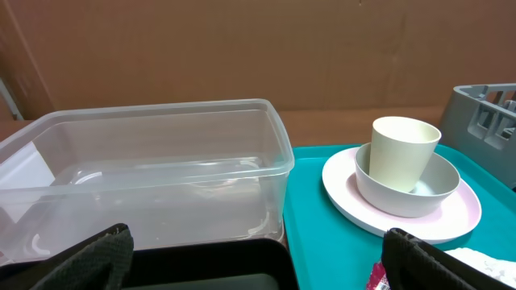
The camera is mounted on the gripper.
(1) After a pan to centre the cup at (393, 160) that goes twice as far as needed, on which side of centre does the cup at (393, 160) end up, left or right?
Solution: left
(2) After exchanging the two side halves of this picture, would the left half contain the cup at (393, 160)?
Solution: yes
